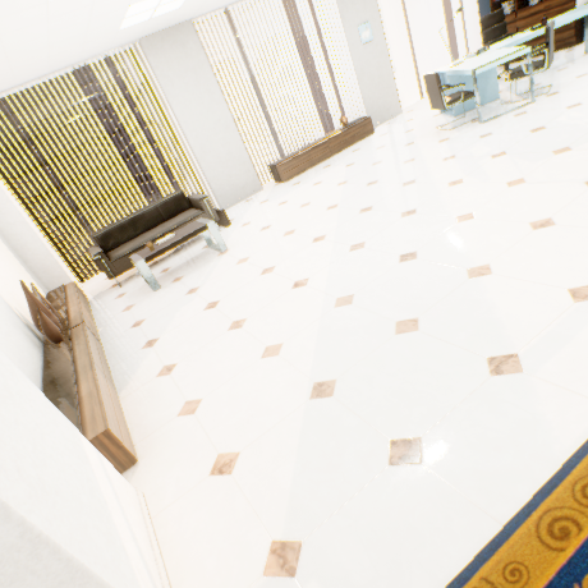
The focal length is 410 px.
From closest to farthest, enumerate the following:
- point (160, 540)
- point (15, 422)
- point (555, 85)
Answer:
point (15, 422)
point (160, 540)
point (555, 85)

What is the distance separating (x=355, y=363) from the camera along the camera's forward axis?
2670 millimetres

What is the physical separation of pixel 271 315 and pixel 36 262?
4.89 m

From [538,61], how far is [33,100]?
2417 inches

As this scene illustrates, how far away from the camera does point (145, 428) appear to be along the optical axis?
2956 millimetres

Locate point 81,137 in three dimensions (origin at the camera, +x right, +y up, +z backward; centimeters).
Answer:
(-2748, 1988, -5598)

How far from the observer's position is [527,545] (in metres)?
1.38

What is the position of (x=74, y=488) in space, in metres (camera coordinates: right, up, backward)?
(-0.88, -0.79, -1.60)

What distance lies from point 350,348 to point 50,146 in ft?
207

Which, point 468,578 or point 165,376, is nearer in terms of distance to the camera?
point 468,578

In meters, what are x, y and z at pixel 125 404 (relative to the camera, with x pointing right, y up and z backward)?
(-1.40, -0.94, -3.37)

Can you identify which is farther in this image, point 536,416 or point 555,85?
point 555,85

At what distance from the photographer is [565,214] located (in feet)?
10.8

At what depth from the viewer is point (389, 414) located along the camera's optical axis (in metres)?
2.17

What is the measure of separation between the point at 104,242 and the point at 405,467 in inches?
251

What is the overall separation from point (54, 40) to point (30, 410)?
17.4ft

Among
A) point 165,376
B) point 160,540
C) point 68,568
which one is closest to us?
point 68,568

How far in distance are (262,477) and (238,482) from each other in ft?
0.49

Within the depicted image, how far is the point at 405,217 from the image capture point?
4483 millimetres

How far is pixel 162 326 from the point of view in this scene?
14.8 ft

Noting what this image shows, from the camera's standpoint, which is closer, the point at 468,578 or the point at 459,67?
the point at 468,578

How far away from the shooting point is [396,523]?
164 cm

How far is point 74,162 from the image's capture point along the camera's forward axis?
56.1 meters
